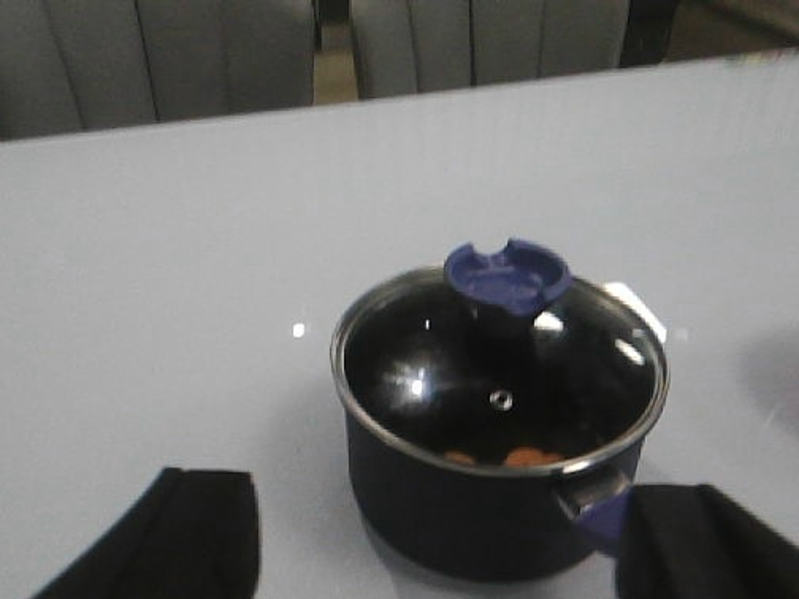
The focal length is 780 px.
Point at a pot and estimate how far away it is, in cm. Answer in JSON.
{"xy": [463, 471], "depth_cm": 33.5}
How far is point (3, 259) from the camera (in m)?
0.621
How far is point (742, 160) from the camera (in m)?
0.807
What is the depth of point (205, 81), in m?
1.238
